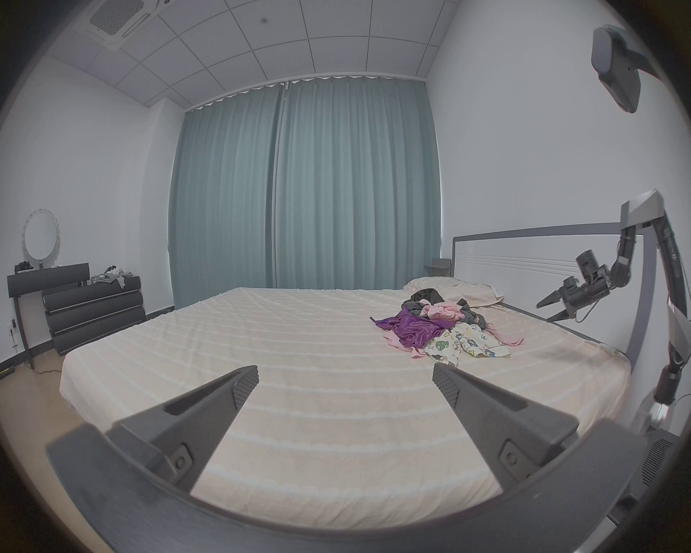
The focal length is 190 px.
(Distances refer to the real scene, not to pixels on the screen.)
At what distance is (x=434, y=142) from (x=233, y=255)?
2.54 metres

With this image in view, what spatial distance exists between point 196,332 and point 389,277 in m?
1.63

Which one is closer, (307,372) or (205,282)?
(307,372)

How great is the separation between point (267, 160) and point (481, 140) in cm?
197.9

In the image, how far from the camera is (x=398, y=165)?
67.77 inches

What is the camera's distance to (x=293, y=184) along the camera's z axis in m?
1.75

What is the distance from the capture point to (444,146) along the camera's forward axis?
1.52 metres

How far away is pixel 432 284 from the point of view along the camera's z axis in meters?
1.25

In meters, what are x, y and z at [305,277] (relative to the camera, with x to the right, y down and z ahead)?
(-0.389, 0.017, 1.855)

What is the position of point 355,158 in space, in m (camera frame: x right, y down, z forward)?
(0.108, -1.192, 1.710)

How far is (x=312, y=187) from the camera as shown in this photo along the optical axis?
1750 millimetres

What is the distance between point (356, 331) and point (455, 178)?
64.01 inches

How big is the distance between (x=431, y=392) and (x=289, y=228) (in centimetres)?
178.6

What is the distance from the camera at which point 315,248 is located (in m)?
1.82

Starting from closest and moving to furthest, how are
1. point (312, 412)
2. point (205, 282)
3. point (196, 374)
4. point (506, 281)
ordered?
point (312, 412)
point (196, 374)
point (506, 281)
point (205, 282)

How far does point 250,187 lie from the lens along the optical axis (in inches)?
68.94

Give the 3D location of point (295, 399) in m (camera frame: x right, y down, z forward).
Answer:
(-0.105, 0.267, 0.352)

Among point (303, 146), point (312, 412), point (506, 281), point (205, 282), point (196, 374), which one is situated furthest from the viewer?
point (205, 282)

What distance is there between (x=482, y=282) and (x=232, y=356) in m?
1.46

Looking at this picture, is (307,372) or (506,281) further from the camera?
(506,281)

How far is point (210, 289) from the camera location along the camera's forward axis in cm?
189.6

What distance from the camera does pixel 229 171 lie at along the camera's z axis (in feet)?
5.68
